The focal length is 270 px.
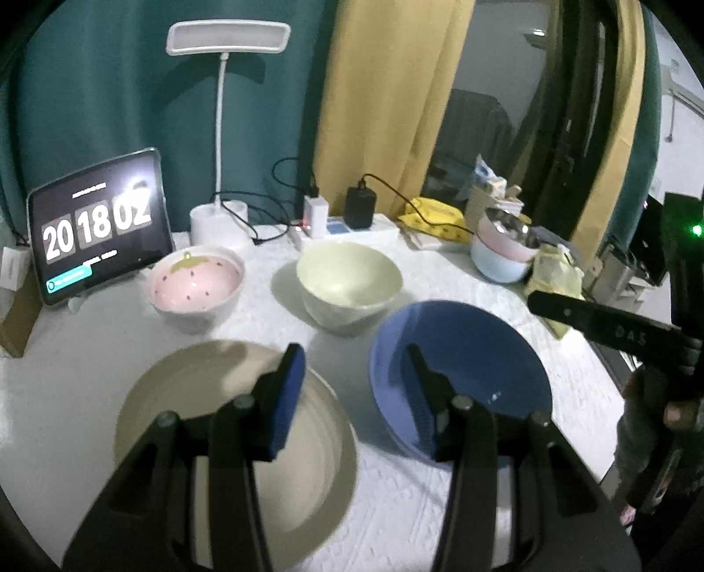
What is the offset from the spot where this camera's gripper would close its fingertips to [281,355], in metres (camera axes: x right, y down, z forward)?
(-0.058, 0.026, 0.091)

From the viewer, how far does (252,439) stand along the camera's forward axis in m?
0.07

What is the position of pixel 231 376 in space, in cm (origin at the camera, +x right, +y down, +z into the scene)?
(-10.7, 8.4, 21.8)

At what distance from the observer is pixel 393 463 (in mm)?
195

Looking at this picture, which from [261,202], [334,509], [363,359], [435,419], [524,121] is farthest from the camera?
[524,121]

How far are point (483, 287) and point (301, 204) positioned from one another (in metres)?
0.36

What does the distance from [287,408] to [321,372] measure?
183mm

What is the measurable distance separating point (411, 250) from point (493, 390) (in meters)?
0.31

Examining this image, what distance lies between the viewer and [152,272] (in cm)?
25.0

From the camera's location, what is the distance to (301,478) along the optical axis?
0.555 feet

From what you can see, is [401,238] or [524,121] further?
[524,121]

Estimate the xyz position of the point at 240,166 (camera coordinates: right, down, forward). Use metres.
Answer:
(-0.173, -0.185, 0.371)

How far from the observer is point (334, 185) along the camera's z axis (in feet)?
1.46

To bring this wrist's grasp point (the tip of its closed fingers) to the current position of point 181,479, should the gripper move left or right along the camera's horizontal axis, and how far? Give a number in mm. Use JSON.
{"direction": "left", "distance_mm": 46}

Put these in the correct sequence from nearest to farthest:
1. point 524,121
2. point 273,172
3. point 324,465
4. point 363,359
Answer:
point 324,465, point 363,359, point 273,172, point 524,121

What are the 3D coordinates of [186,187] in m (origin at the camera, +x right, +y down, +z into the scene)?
(-0.259, -0.153, 0.353)

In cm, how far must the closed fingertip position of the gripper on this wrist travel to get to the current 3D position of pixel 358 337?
18.1

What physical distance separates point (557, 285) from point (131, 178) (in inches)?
26.64

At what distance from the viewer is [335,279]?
13.86 inches

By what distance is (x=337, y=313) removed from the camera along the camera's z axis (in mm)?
260

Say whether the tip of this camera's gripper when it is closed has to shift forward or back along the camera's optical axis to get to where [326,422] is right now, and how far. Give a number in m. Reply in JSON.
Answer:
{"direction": "forward", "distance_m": 0.068}

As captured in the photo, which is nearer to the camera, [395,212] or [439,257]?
[439,257]

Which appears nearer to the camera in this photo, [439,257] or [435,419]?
[435,419]

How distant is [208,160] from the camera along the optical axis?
0.34 m

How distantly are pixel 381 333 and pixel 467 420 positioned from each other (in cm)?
14.3

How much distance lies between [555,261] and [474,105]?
0.70 meters

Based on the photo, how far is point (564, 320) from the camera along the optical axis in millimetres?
143
